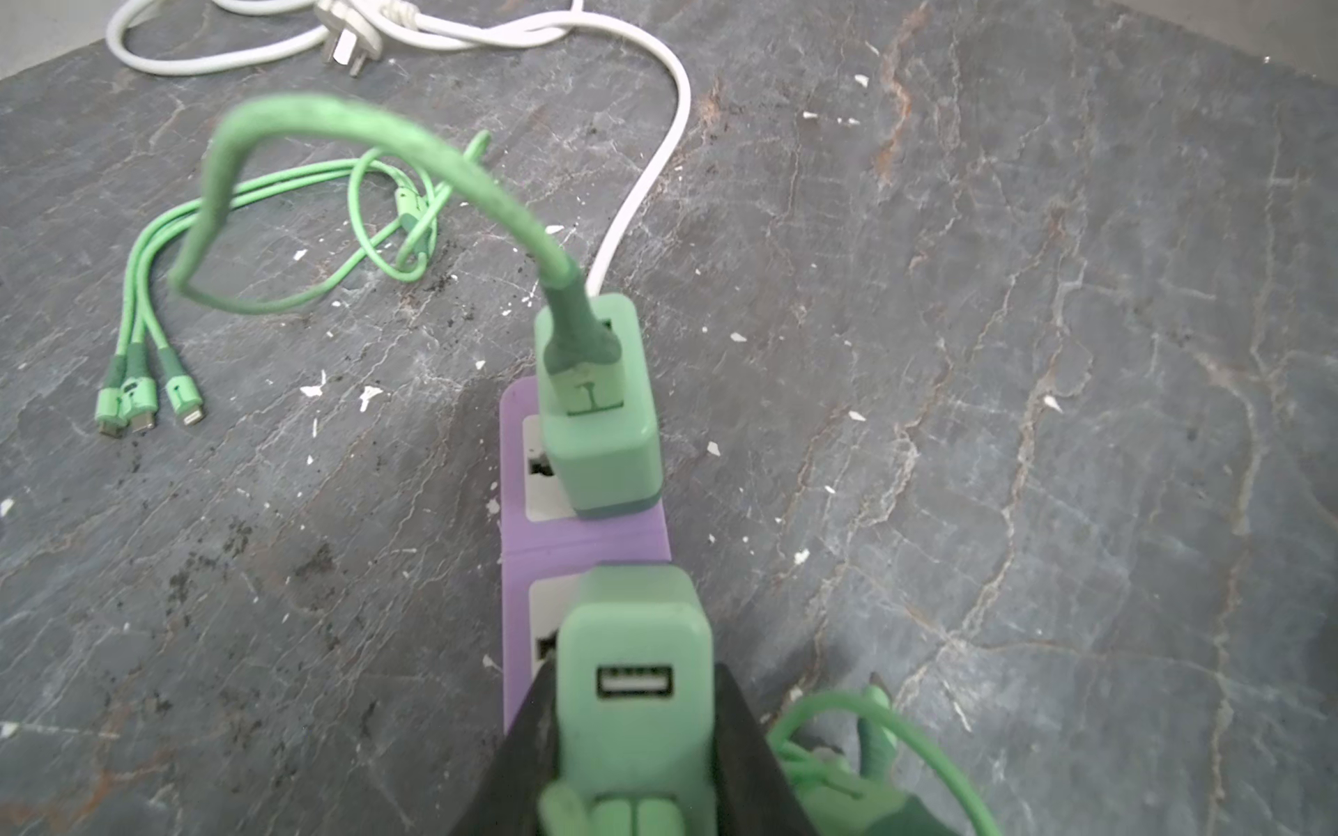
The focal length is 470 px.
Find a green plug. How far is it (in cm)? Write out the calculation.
Location: (596, 402)
Edge pixels: (539, 397), (649, 380)
Size in pixels = √((649 - 539)² + (397 - 380)²) = 111 px
True size ≈ 2.5 cm
Distance from the camera = focal length × true size / size in pixels = 470 × 2.5 / 111 = 10.6 cm
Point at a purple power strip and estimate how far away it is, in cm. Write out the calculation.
Location: (550, 550)
Edge pixels: (502, 553), (669, 550)
Size in pixels = √((669 - 502)² + (553 - 550)²) = 167 px
True size ≈ 4.8 cm
Distance from the camera = focal length × true size / size in pixels = 470 × 4.8 / 167 = 13.5 cm
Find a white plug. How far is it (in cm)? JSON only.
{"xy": [355, 39], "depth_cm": 27.6}
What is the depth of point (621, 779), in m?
0.078
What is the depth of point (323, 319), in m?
0.211
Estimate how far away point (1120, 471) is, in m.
0.176
